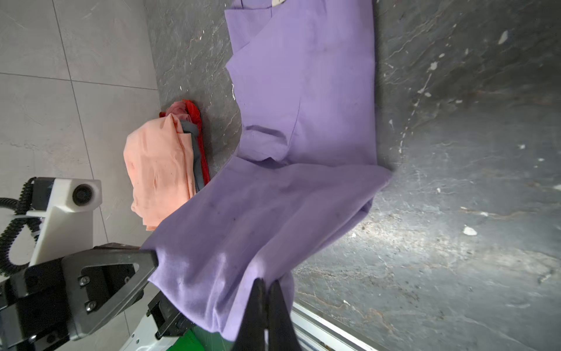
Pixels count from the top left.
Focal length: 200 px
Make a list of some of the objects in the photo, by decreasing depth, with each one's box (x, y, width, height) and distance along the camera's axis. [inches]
- red cloth: [159, 99, 51, 86], 16.5 in
- folded peach cloth: [123, 114, 72, 116], 16.2 in
- gray cloth: [180, 120, 25, 72], 15.0 in

